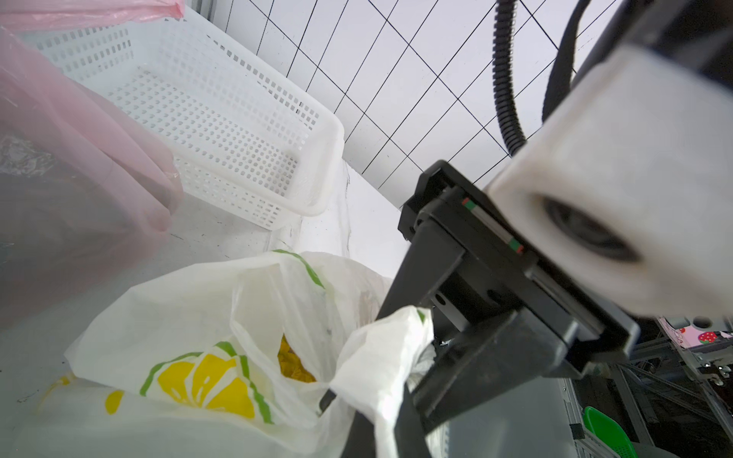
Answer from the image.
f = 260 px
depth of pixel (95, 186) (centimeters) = 19.5
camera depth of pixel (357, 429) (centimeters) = 6.5
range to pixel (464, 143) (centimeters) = 58.9
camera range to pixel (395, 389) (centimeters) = 7.0
